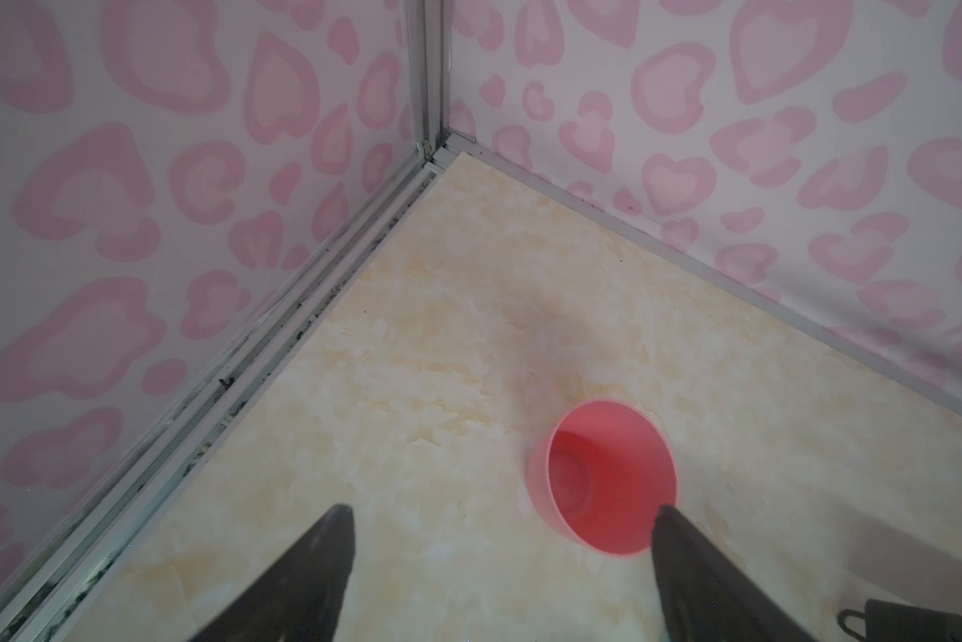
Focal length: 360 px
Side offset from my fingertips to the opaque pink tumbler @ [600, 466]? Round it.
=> right by 3 inches
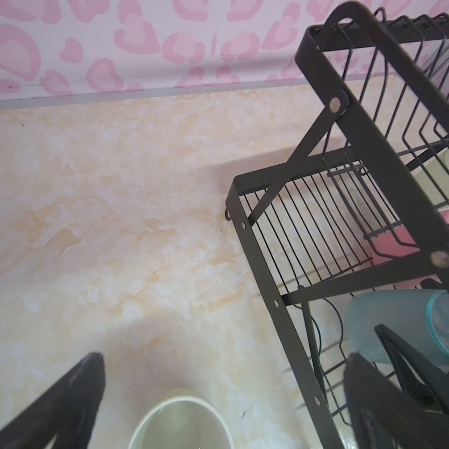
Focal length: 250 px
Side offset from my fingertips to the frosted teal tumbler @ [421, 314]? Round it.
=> right by 8 inches
